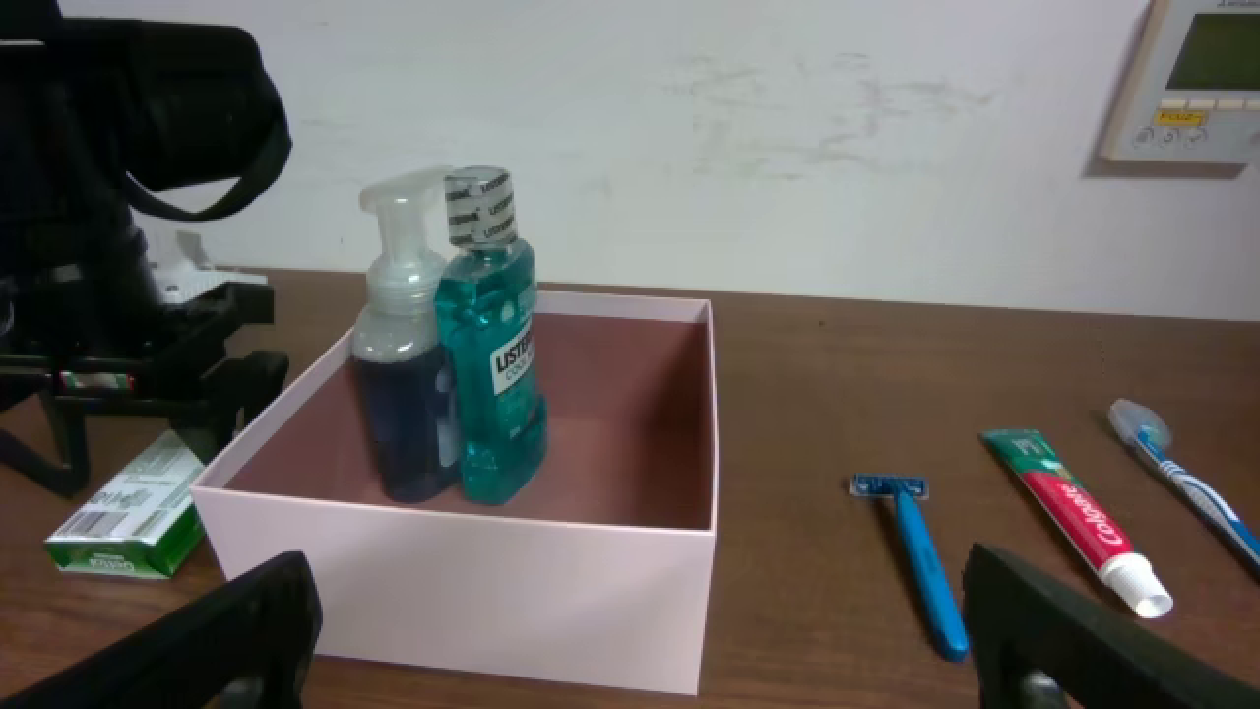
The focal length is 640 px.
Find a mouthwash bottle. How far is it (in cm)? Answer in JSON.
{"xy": [487, 292], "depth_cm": 30.0}
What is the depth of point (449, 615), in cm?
24.6
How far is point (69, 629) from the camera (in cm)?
28.4
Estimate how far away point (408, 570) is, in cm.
23.4
